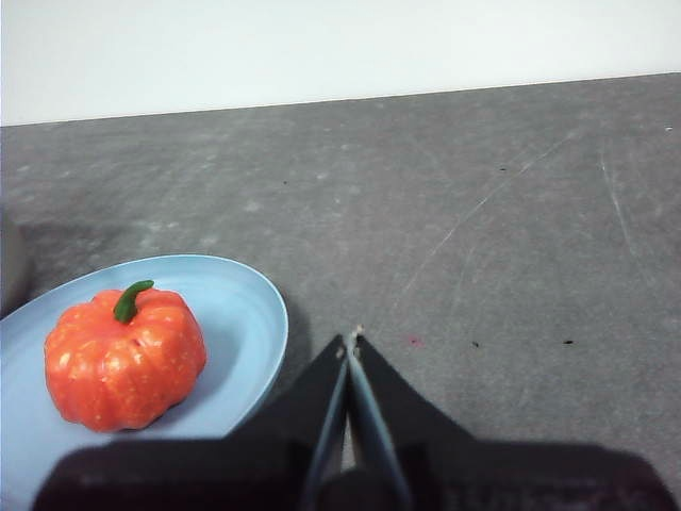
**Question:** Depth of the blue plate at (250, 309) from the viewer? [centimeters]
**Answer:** 32.8cm

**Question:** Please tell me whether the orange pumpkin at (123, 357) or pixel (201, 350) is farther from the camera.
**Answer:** Pixel (201, 350)

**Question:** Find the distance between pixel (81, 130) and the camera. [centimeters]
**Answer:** 74.9cm

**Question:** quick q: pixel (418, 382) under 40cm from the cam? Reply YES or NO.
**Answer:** YES

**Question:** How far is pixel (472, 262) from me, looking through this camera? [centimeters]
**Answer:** 35.9cm

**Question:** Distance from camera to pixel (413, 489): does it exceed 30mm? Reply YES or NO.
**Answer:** YES

